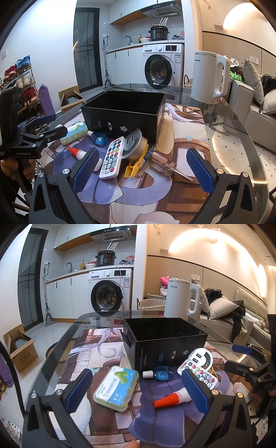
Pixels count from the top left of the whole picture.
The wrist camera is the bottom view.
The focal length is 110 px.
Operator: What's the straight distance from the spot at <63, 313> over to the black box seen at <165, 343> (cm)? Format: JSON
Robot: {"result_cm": 207.5}
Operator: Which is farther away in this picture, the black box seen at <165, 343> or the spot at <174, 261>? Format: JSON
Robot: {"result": "spot at <174, 261>"}
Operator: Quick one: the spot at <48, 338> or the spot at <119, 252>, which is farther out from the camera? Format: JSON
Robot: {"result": "spot at <119, 252>"}
